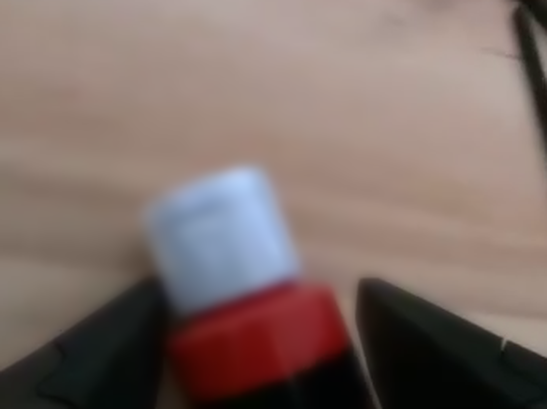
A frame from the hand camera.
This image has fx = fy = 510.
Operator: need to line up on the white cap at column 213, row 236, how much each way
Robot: 0.4 inches to the left / 0.7 inches up.
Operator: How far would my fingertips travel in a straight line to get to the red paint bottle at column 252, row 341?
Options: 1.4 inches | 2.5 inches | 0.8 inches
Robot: 0.8 inches
